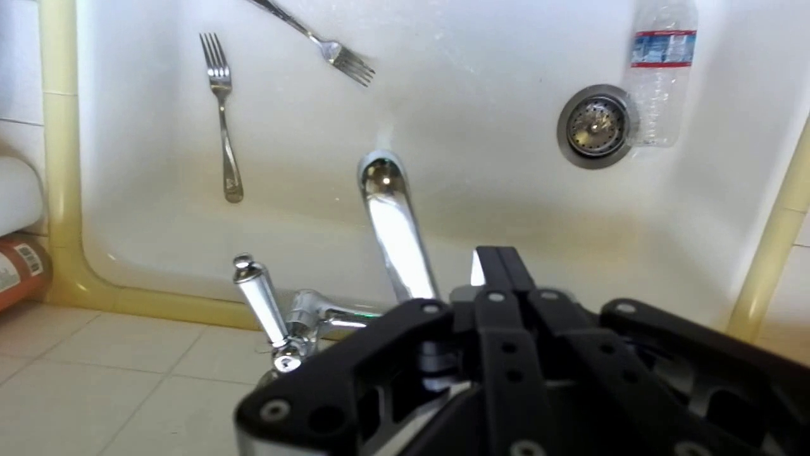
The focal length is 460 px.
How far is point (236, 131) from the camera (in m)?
0.607
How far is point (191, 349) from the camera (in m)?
0.444
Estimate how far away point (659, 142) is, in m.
0.578
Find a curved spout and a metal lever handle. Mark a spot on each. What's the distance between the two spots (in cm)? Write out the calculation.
Curved spout: at (381, 173), depth ≈ 25.5 cm
Metal lever handle: at (251, 277), depth ≈ 28.0 cm
Gap in the image plane ≈ 10.0 cm
Depth gap = 28.0 − 25.5 = 2.5 cm
Total distance = √(gap in the image plane² + depth gap²) = √(10.0² + 2.5²) = 10.3 cm
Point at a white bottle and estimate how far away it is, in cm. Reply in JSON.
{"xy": [656, 76], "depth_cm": 55.1}
